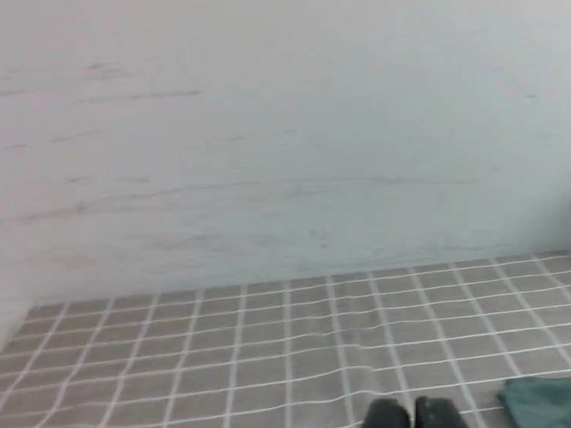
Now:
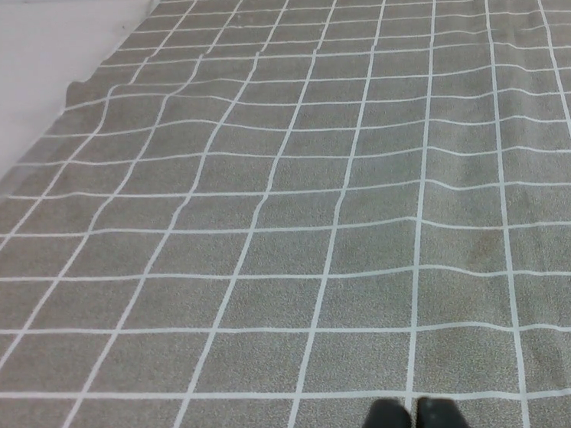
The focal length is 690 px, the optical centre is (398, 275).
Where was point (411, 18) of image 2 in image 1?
[267, 323]
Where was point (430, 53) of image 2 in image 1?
[287, 359]
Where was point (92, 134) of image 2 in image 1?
out of view
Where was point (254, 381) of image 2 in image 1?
out of view
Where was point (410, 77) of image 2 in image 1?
[270, 384]
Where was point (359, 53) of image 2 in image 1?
[221, 363]
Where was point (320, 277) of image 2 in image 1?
out of view
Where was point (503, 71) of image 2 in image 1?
[353, 373]
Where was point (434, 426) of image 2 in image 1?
on the gripper
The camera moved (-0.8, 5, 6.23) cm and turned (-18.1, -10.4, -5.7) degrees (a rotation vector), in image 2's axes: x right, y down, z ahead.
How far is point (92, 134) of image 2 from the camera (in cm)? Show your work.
In image 1: out of view, so can't triangulate
Depth by eye ≈ 48.8 cm
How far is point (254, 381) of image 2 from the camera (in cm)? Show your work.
In image 1: out of view, so can't triangulate
Depth by eye ≈ 30.0 cm
